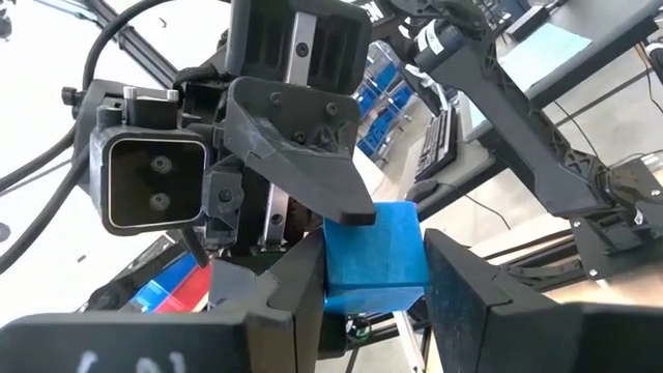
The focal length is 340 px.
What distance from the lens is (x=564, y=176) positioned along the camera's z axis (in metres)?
0.406

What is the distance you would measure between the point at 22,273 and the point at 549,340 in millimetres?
3466

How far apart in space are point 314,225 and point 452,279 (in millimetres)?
111

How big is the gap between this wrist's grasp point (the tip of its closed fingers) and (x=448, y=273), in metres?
0.034

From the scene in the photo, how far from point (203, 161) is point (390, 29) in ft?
0.851

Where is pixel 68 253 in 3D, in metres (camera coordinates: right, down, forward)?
(-2.134, 0.515, 2.656)

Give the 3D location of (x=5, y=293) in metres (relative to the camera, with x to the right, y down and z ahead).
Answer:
(-2.411, 0.765, 2.434)

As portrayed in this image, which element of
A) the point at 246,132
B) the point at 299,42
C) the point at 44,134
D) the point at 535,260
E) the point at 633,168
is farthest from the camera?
the point at 44,134

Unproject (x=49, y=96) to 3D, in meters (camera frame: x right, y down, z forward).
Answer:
(-2.186, -0.703, 2.533)

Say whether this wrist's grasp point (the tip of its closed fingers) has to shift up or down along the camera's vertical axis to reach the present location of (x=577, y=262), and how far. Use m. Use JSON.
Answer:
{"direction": "down", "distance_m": 0.095}

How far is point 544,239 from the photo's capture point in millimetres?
611

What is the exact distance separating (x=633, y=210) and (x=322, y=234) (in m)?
0.485

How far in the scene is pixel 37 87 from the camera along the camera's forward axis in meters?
2.495

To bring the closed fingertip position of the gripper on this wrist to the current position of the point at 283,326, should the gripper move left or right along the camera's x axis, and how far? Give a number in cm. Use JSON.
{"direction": "left", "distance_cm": 1.9}

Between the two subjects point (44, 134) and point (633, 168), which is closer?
point (633, 168)

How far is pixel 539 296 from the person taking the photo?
0.064 meters

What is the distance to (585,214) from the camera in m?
0.427

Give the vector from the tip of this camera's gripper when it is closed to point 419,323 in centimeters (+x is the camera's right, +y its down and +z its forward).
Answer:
(15.1, 24.3, 54.0)

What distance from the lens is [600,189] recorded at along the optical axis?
1.300 feet

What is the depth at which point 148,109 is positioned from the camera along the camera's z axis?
15.0 centimetres

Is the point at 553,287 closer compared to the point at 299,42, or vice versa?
the point at 299,42

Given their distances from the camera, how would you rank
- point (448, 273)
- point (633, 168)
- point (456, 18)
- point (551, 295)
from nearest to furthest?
1. point (448, 273)
2. point (456, 18)
3. point (633, 168)
4. point (551, 295)

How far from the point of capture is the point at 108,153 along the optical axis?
138mm

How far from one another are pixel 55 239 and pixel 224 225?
10.790 ft

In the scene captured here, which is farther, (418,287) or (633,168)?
(633,168)

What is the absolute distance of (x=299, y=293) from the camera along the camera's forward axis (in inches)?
2.56

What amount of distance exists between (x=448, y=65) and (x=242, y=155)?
0.323 m
